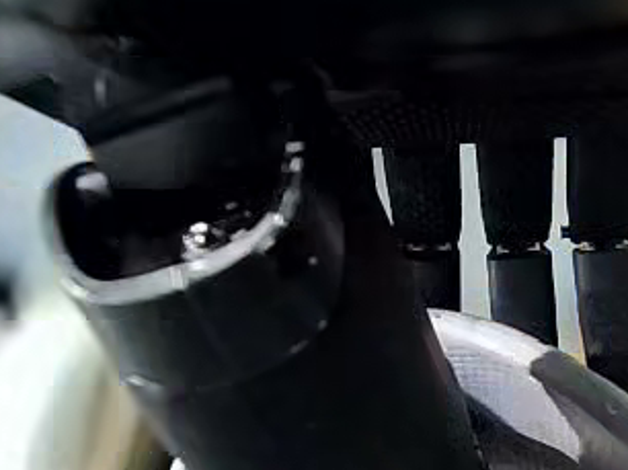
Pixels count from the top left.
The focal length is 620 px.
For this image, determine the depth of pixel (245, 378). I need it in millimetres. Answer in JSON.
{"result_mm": 62}
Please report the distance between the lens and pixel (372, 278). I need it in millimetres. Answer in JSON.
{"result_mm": 63}
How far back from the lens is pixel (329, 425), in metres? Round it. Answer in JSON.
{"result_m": 0.07}
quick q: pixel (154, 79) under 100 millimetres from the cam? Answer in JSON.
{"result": true}
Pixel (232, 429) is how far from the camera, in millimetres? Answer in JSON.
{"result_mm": 65}
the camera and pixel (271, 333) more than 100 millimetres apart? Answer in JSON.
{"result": false}
